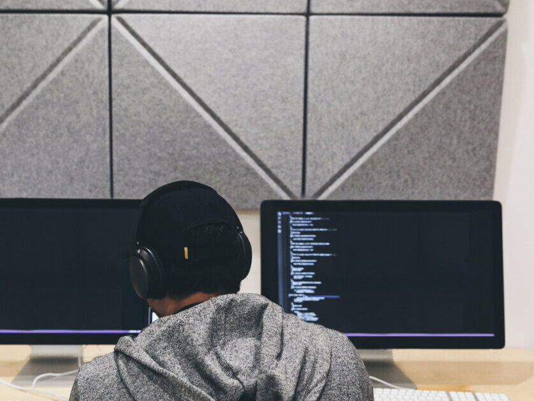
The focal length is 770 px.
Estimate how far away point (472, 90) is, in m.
2.156
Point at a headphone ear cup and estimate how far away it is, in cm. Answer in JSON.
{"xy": [147, 274], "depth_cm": 141.4}
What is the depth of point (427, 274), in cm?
187.9
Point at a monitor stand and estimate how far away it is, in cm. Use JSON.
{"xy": [49, 365], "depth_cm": 197.4}
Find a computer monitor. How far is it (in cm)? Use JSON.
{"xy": [389, 270], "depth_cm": 188.5}
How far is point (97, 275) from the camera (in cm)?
188.1
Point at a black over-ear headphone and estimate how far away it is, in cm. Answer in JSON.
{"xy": [149, 259], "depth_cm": 140.3}
